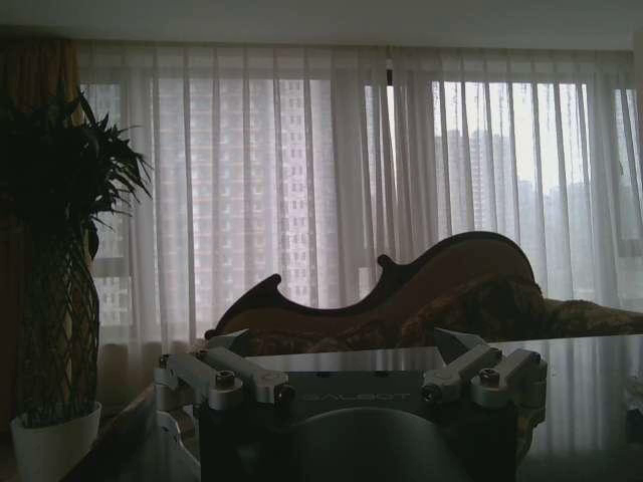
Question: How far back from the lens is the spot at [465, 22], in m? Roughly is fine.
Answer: 2.2 metres

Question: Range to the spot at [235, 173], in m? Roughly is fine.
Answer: 2.5 metres

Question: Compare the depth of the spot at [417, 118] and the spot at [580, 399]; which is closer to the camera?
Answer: the spot at [580, 399]

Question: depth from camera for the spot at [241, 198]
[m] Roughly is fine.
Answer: 2.5 metres

